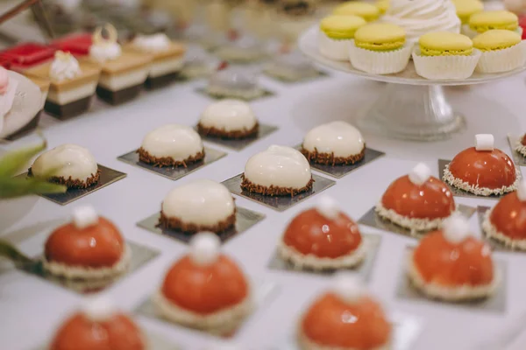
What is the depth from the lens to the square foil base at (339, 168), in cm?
101.6
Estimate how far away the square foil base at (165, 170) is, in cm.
101.9
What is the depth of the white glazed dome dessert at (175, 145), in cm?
101.2
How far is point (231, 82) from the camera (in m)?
1.212
